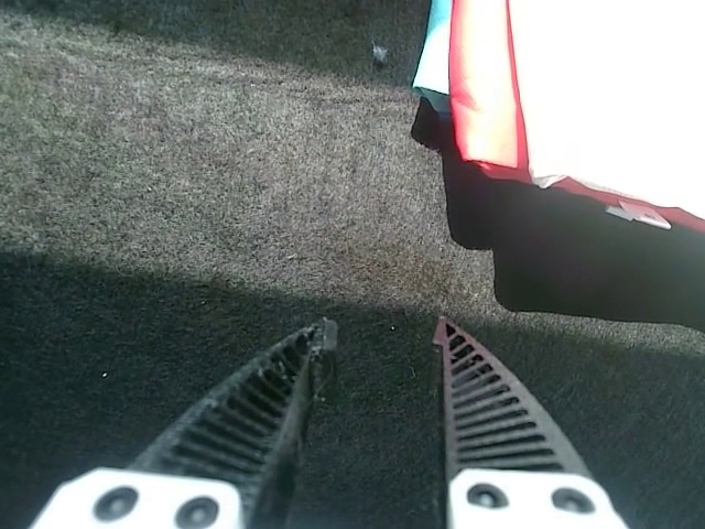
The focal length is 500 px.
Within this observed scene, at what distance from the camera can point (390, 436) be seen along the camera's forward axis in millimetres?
212

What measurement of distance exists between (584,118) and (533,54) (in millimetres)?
30

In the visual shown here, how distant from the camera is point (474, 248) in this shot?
0.23m

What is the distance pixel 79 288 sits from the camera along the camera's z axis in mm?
195

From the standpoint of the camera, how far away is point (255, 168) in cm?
21.5

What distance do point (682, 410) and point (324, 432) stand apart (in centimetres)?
17.4

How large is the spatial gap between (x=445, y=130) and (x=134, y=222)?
0.14 meters

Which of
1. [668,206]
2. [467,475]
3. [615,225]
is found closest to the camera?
[467,475]

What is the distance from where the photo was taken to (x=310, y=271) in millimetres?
215

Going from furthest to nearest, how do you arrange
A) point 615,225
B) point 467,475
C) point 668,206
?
1. point 615,225
2. point 668,206
3. point 467,475

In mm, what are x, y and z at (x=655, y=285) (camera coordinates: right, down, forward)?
(152, 14, 247)

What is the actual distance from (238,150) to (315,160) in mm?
33

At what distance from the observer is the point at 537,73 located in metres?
0.18

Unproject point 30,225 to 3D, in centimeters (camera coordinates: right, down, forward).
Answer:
(-12.2, -1.3, 19.4)

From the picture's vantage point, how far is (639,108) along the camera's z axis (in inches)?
7.00

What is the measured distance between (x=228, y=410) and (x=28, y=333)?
0.437ft

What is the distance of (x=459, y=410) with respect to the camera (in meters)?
0.10

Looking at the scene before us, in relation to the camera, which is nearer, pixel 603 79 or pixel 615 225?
pixel 603 79

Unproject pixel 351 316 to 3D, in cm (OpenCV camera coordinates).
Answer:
(0.2, 2.5, 21.5)

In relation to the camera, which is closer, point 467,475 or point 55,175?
point 467,475

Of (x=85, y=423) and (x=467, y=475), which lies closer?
(x=467, y=475)

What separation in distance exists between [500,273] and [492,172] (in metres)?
0.06

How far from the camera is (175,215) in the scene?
0.21 metres
